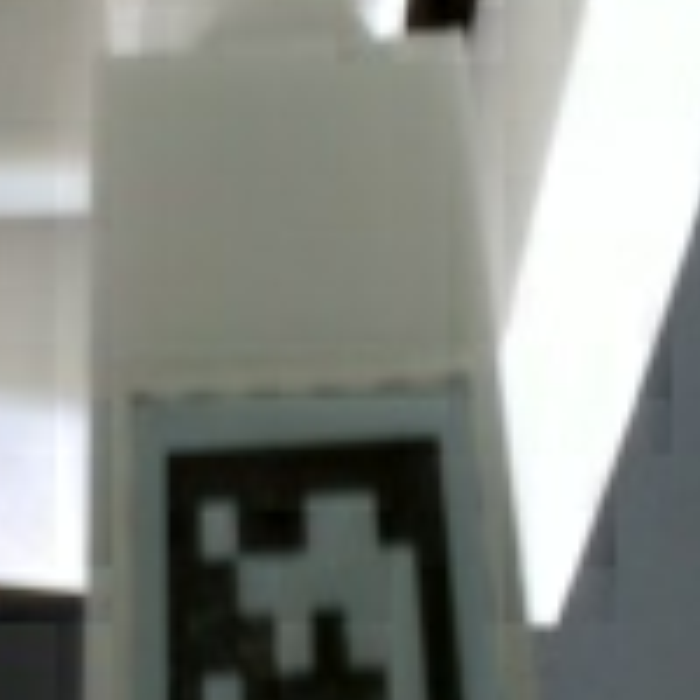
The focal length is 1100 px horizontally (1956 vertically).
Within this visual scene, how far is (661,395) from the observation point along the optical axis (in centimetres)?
18.9

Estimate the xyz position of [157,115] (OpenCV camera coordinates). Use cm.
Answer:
(-1.4, -1.0, 8.1)

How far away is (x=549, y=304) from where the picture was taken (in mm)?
139

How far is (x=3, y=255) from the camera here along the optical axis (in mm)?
135

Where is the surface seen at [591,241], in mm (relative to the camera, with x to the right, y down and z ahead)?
(28, -7, 136)

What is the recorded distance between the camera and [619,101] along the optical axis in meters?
0.13

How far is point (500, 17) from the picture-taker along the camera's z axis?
0.475 ft

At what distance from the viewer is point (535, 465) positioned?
0.494 ft

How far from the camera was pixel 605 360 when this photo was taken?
0.471 ft

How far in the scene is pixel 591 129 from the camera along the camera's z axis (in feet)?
0.42

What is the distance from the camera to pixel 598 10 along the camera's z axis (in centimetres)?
12.4
